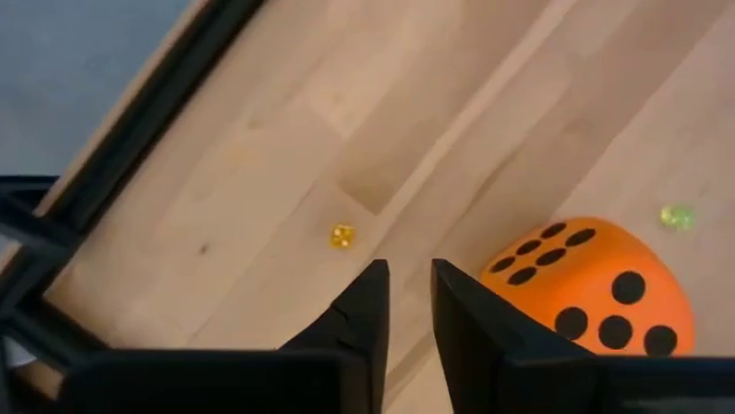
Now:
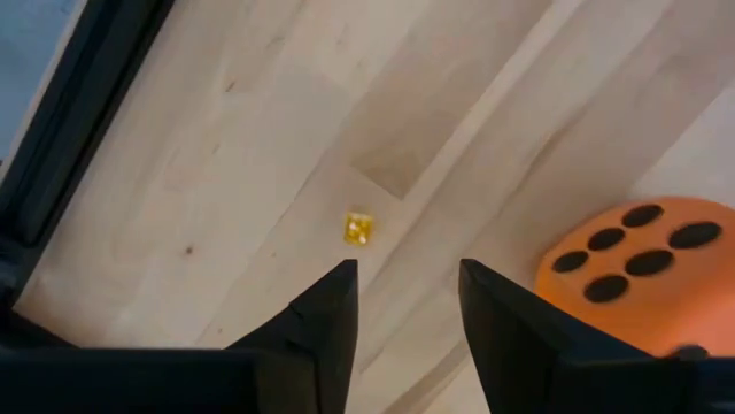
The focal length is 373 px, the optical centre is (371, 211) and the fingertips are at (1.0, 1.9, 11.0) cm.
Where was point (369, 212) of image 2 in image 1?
[351, 223]
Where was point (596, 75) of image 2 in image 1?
[520, 130]
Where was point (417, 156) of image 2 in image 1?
[390, 183]
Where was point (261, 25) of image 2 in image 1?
[280, 83]
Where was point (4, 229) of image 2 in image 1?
[61, 217]
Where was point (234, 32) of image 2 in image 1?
[260, 87]
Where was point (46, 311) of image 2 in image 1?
[72, 298]
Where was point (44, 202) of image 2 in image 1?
[95, 201]
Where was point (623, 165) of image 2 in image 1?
[544, 197]
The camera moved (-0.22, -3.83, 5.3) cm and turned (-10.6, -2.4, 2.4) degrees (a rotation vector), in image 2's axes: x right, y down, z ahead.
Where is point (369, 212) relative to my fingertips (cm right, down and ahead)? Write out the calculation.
Match in image 1: (351, 223)
Lens distortion: small
With the camera's turn undone = (351, 223) rotated by (10.6, 2.4, -2.4) degrees = (366, 154)
Disparity in y = 154 - 212 = -58 px
Pixels from centre = 154 - 211 = -57 px
Depth = (focal length * move down - pixels from centre * move ahead) / disparity = (373 * (-3.83) - (-57) * 5.3) / (-58) = (-1428.59 - (-302.1)) / (-58) = -1126.49 / (-58) = 19.4 cm
Right of the camera = (x - centre x) * depth / focal length = (369 - 371) * 19.4 / 373 = -0.1 cm
Down from the camera = (y - centre y) * depth / focal length = (212 - 211) * 19.4 / 373 = 0.1 cm
Offset = (right, down, depth) - fingertips = (-0.1, 0.1, 19.4) - (1.0, 1.9, 11.0) = (-1.1, -1.8, 8.4) cm
Between the fingers? no
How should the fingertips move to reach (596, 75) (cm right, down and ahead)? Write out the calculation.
Match in image 1: (520, 130)
Lens distortion: small
With the camera's turn undone = (520, 130) rotated by (10.6, 2.4, -2.4) degrees = (543, 44)
Disparity in x = 543 - 596 = -53 px
Pixels from centre = 543 - 371 = 172 px
Depth = (focal length * move right - pixels from centre * move ahead) / disparity = (373 * (-0.22) - 172 * 5.3) / (-53) = (-82.06 - 911.6) / (-53) = -993.66 / (-53) = 18.7 cm
Right of the camera: about 11.4 cm
Down from the camera: about -7.0 cm
Offset = (right, down, depth) - fingertips = (11.4, -7.0, 18.7) - (1.0, 1.9, 11.0) = (10.4, -8.9, 7.7) cm
Between the fingers? no
